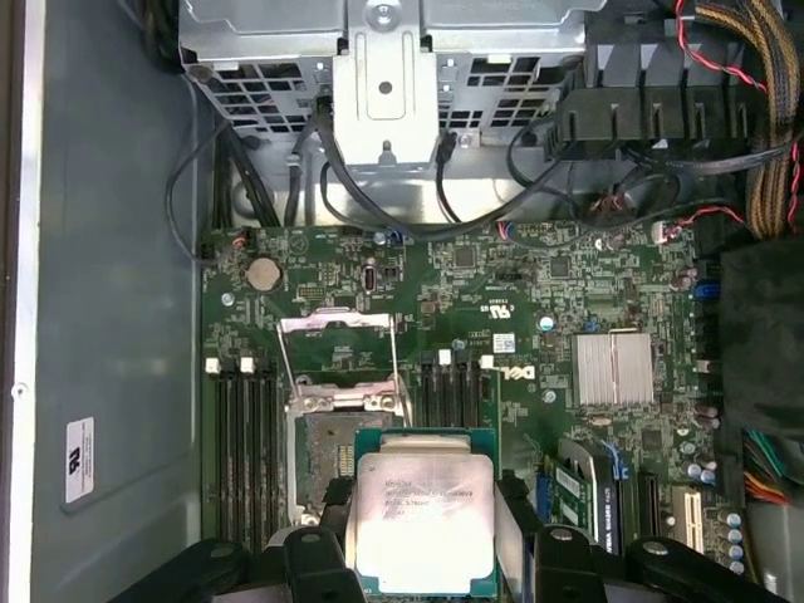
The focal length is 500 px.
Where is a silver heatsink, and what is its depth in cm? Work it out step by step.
Position in the image: (612, 363)
Edges: (575, 370), (651, 368)
Span in the image = √((651 − 575)² + (370 − 368)²) = 76 px
Actual span ≈ 4.6 cm
Depth = focal length × actual span / span in the image = 500 × 4.6 / 76 = 30.3 cm
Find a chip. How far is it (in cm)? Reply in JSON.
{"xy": [559, 264], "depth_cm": 30.6}
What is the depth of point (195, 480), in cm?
29.5
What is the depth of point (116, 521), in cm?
21.7
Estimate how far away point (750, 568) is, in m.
0.29
